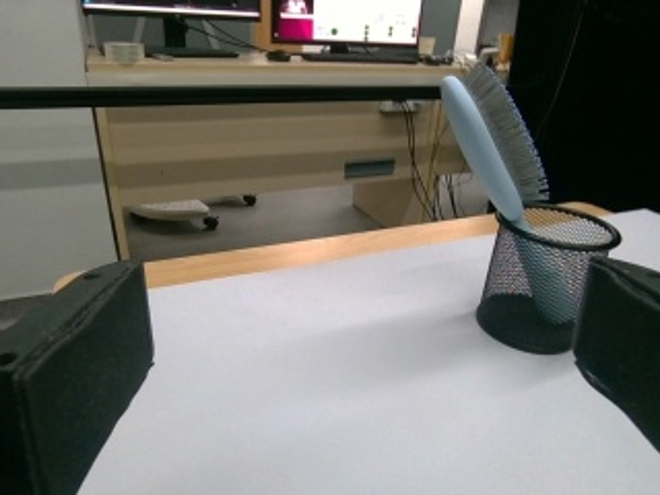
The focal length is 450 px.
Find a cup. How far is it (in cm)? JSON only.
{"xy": [543, 254], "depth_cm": 32.3}
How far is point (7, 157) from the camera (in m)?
1.183
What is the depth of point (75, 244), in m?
1.349
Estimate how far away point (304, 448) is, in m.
0.266
